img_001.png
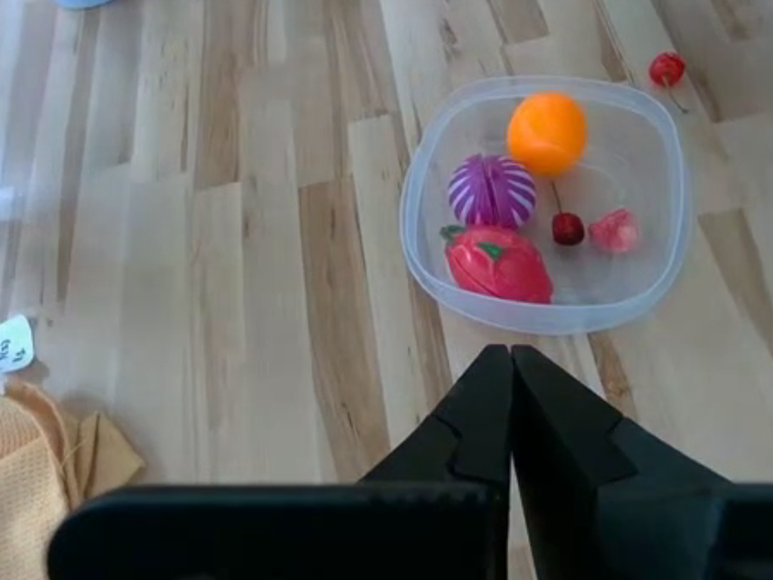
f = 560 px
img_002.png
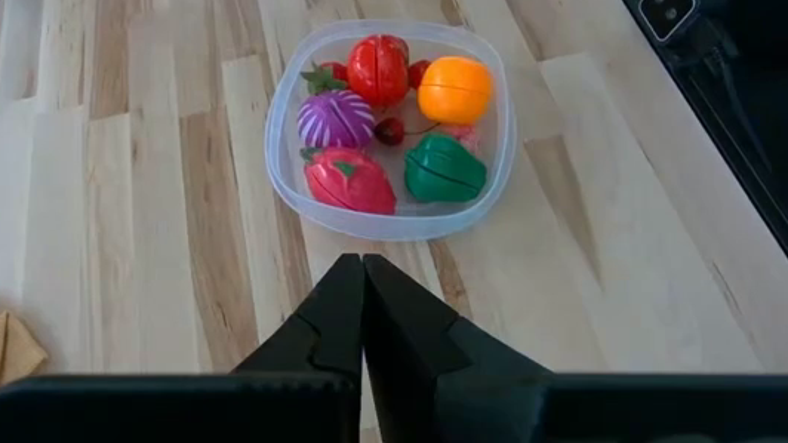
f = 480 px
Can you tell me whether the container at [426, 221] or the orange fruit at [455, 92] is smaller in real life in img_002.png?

The orange fruit.

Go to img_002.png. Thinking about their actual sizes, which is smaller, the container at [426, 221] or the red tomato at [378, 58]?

The red tomato.

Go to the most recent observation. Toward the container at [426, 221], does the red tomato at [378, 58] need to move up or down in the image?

Down.

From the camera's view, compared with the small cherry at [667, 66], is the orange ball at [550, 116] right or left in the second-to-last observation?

Left.

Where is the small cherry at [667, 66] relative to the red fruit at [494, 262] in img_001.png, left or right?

Right.

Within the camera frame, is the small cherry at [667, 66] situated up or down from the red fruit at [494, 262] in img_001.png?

Up.

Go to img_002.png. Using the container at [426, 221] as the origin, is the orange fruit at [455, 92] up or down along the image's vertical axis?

Up.

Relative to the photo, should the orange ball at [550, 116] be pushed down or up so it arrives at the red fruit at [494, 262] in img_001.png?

Down.

